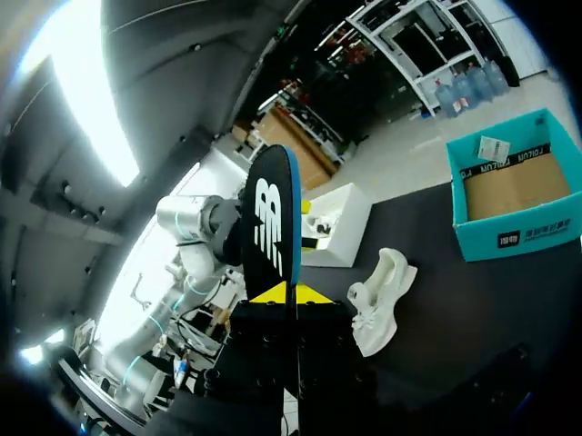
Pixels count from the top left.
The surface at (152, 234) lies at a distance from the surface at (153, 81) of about 356cm.
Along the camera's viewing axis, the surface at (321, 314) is 8cm out.
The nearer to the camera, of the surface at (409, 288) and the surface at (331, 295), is the surface at (409, 288).
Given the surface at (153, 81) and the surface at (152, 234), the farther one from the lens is the surface at (152, 234).
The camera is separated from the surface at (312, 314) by 8cm.
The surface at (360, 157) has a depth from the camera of 311cm.
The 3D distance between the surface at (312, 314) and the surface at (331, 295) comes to 63cm.
